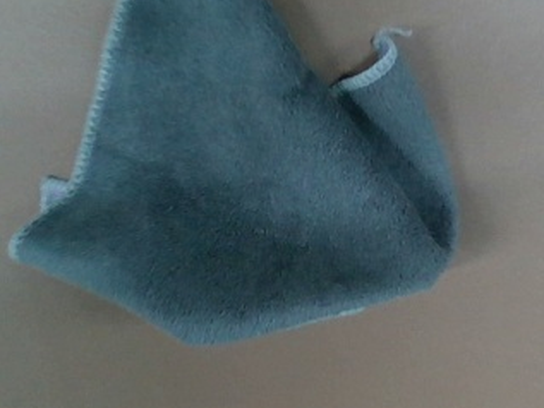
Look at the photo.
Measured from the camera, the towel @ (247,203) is 31.5 cm away.
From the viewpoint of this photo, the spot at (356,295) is 29.3 cm away.
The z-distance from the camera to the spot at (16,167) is 33.4 cm.
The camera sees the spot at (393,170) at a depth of 29.7 cm.
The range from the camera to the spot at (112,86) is 31.0 cm.
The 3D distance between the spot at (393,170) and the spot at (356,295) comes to 5.9 cm.
